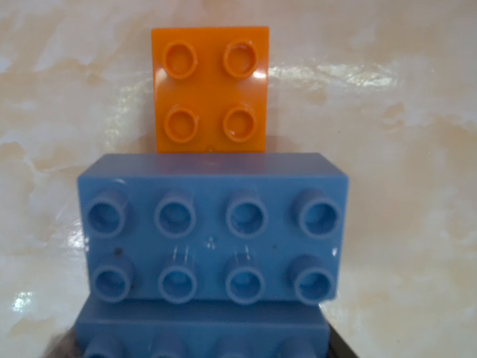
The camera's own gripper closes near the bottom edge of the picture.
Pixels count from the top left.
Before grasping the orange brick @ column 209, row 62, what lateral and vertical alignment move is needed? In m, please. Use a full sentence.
Before approaching the orange brick, the arm must first move 0.004 m to the right and 0.074 m up.
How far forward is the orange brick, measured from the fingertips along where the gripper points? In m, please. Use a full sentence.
Ignoring sideways offset, the orange brick is ahead of the fingertips along the approach axis by 0.024 m.
